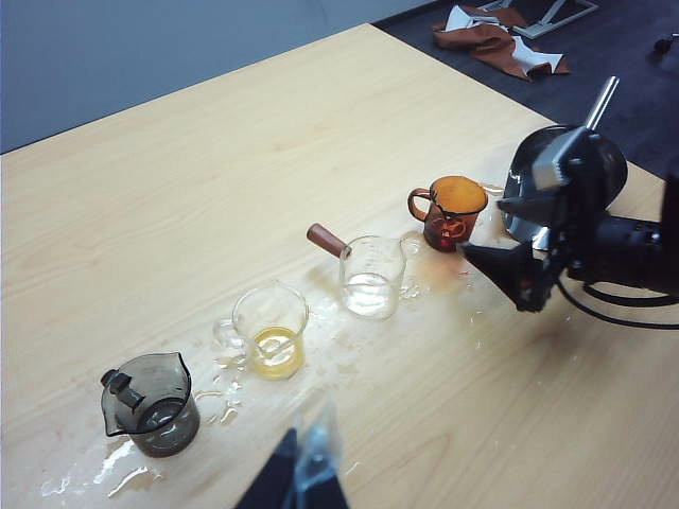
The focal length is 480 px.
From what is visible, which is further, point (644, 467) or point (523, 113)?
point (523, 113)

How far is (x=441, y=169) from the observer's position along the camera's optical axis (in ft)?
2.010

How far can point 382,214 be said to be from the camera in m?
0.552

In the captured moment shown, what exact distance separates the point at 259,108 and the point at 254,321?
356mm

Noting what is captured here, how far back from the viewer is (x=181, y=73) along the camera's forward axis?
1.950 metres

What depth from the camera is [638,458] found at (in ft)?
1.259

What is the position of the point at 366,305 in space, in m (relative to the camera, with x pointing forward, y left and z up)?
(0.466, -0.017, -0.049)

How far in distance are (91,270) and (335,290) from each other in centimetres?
24.1

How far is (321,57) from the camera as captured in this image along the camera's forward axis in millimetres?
781

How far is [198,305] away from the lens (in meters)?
0.457

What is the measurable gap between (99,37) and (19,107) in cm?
35.0

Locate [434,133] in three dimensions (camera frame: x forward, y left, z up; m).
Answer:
(0.663, -0.118, 0.169)

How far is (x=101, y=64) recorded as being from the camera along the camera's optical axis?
66.75 inches

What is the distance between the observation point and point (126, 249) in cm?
49.8

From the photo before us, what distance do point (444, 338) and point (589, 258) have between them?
5.58 inches

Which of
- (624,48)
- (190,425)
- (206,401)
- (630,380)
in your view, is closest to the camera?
(190,425)

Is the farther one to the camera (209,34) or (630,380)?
(209,34)
